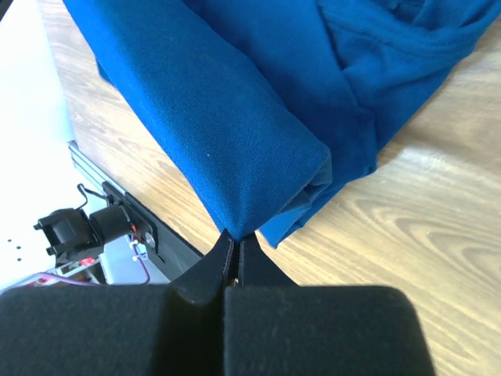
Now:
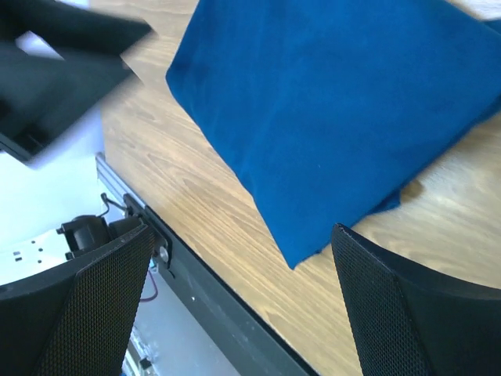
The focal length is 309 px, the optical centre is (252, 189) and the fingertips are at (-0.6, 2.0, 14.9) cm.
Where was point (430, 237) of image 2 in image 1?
[417, 201]
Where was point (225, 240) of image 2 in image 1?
[207, 220]
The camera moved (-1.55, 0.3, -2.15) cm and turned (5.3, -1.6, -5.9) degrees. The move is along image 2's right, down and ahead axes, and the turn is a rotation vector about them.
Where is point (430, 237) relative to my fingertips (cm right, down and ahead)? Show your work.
In image 1: (417, 201)
Lens distortion: small
Corrected for the turn = (417, 201) rotated by (-5.3, 1.6, 5.9) degrees = (426, 248)
Parallax in y = 248 − 237 = 11 px
Pixels from centre = 248 − 189 = 59 px
Depth = (focal length × move down − pixels from centre × move ahead) ÷ parallax = (309 × 0.3 − 59 × (-2.15)) ÷ 11 = (92.7 − (-126.85)) ÷ 11 = 219.55 ÷ 11 = 20.0 cm
Right of the camera ≈ 11.7 cm
Down from the camera ≈ 3.2 cm
From the fingertips = (right, down, depth) − fingertips = (11.7, 3.2, 20.0) − (-0.6, 2.0, 14.9) = (12.3, 1.2, 5.1) cm
Would the fingertips close on that exact spot? no
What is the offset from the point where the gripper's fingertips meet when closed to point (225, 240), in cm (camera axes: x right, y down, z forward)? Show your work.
In image 1: (207, 220)
Lens distortion: small
Corrected for the turn = (207, 220) rotated by (-5.3, 1.6, 5.9) degrees = (211, 245)
Parallax in x = 211 − 225 = -14 px
Pixels from centre = 211 − 252 = -41 px
Depth = (focal length × move right − pixels from centre × move ahead) ÷ parallax = (309 × (-1.55) − (-41) × (-2.15)) ÷ (-14) = (-478.95 − 88.15) ÷ (-14) = -567.1 ÷ (-14) = 40.5 cm
Right of the camera = (x − centre x) × depth ÷ focal length = (225 − 252) × 40.5 ÷ 309 = -3.5 cm
Down from the camera = (y − centre y) × depth ÷ focal length = (240 − 189) × 40.5 ÷ 309 = 6.7 cm
From the fingertips = (right, down, depth) − fingertips = (-3.5, 6.7, 40.5) − (-0.6, 2.0, 14.9) = (-2.9, 4.7, 25.6) cm
Would the fingertips close on that exact spot? no
